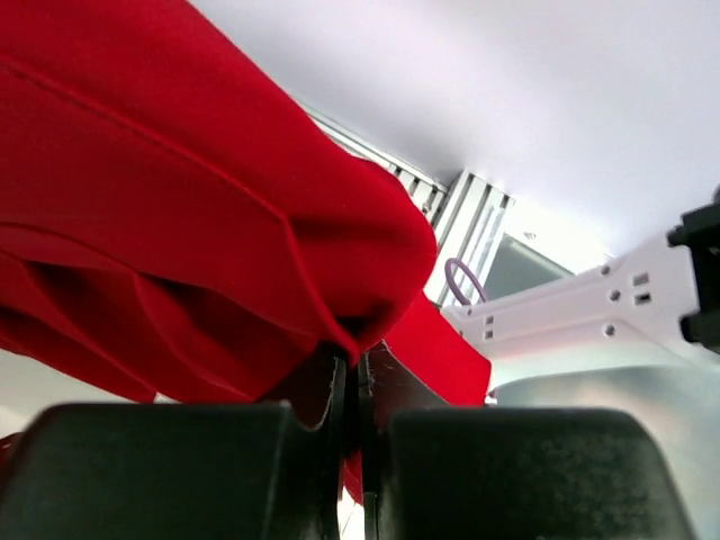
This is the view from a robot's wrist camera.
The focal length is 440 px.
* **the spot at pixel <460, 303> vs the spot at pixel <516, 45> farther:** the spot at pixel <460, 303>
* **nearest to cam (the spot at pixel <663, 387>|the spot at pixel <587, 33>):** the spot at pixel <587, 33>
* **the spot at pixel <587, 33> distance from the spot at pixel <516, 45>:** 0.066 m
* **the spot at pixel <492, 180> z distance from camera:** 0.610 m
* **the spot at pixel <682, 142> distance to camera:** 0.464 m
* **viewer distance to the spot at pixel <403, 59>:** 0.514 m
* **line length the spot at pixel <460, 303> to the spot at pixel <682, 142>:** 0.292 m
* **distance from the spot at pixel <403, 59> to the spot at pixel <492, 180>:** 0.205 m
